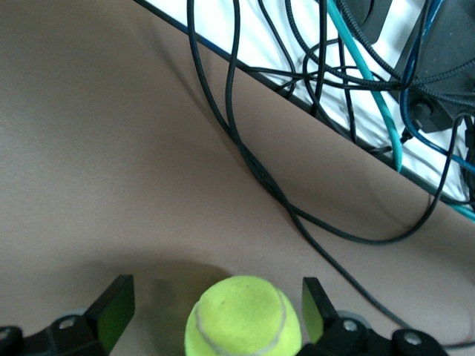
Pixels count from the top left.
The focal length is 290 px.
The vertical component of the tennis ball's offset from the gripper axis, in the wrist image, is 0.5 cm down.
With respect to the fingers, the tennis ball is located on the right.
